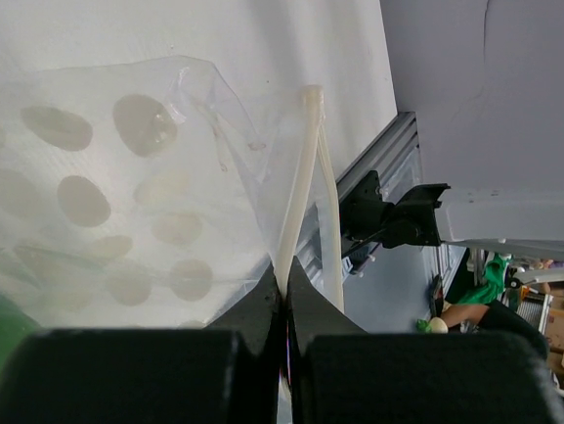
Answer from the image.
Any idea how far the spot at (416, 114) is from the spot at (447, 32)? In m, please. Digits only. 0.160
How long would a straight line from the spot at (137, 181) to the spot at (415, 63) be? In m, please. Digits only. 0.590
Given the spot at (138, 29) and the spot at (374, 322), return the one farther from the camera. spot at (374, 322)
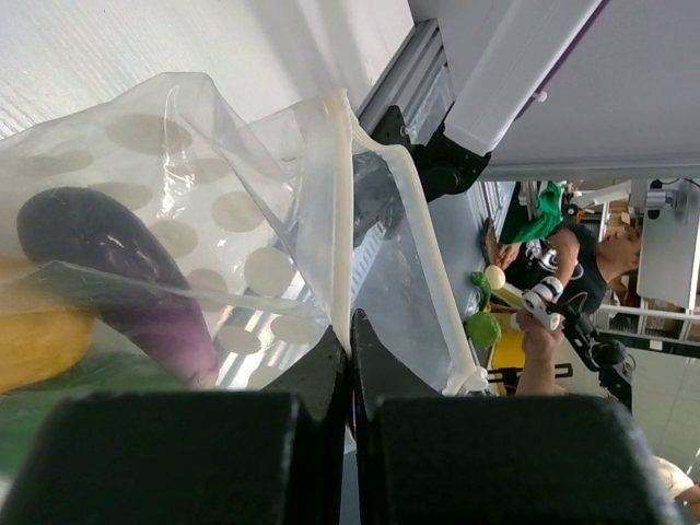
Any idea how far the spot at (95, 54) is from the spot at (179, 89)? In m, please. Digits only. 0.058
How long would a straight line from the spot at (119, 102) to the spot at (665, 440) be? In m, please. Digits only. 5.359
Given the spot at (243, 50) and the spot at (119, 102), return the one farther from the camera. spot at (243, 50)
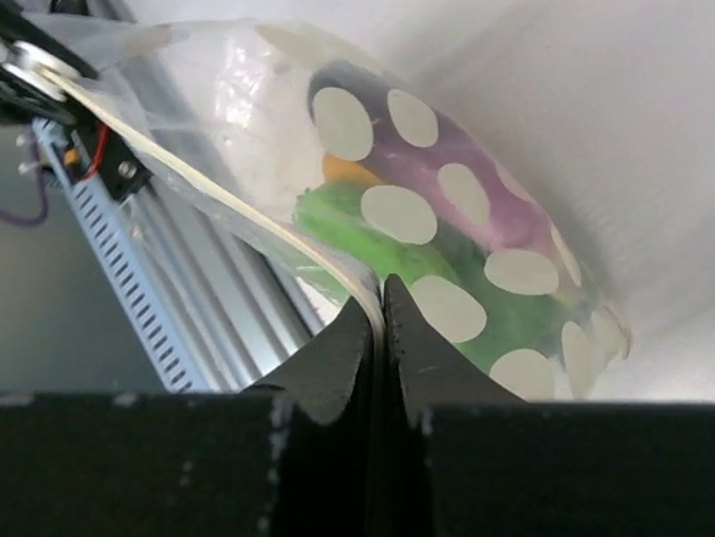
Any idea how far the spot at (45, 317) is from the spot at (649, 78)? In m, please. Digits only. 0.561
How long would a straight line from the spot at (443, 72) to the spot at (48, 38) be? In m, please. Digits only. 0.275
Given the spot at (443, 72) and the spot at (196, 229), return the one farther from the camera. spot at (196, 229)
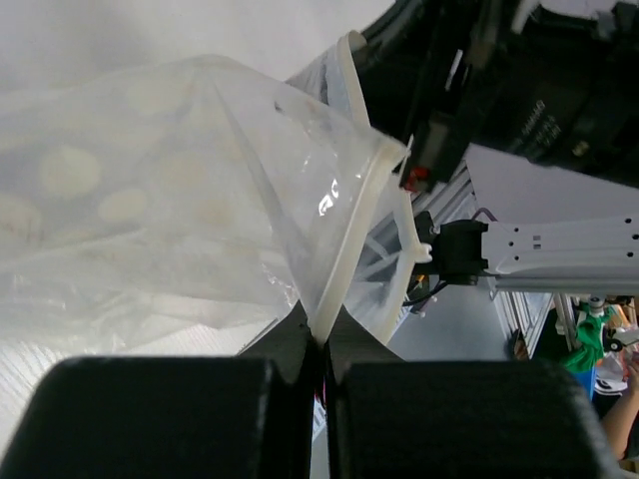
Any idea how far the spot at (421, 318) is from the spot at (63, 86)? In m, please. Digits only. 0.565
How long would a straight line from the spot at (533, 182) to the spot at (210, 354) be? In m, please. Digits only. 0.675
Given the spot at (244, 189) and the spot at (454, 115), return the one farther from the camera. spot at (244, 189)
